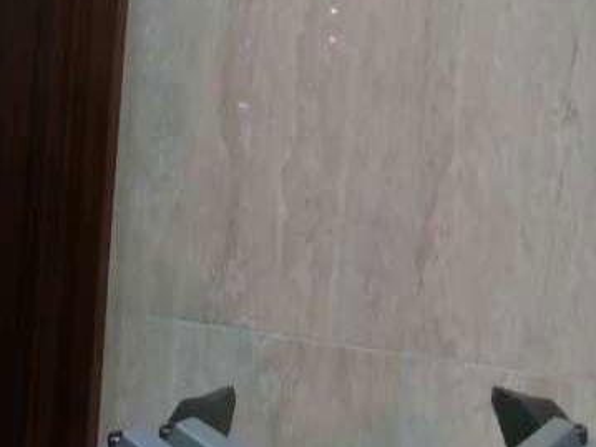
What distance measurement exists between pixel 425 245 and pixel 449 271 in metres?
0.025

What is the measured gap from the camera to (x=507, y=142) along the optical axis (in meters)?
0.427

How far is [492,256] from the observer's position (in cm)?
43.0

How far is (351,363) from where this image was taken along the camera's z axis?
0.440 m

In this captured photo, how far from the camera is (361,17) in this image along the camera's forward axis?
17.06 inches

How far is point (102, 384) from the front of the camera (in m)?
0.456

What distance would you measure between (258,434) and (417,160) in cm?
21.5

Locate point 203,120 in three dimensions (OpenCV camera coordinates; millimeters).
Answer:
(-76, -64, 445)

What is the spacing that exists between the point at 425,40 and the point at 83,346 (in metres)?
0.331

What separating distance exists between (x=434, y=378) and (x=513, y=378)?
6.7cm

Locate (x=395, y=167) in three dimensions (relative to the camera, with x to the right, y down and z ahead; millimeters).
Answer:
(82, -35, 434)

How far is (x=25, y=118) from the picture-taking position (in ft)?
1.836

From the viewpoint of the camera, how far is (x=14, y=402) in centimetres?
57.1

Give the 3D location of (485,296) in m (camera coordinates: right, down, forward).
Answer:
(0.156, 0.045, 0.431)

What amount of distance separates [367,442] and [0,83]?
0.447m

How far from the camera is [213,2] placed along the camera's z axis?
0.442 metres

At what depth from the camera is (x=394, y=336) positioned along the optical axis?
0.437m

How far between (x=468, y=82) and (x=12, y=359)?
0.493m
